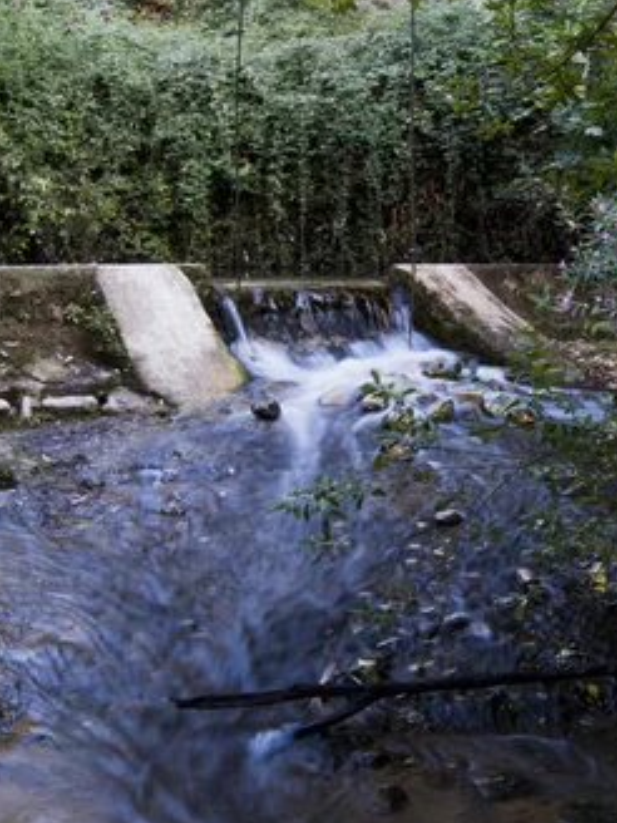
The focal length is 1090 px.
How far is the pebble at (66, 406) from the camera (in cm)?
648.0
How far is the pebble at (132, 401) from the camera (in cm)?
663.3
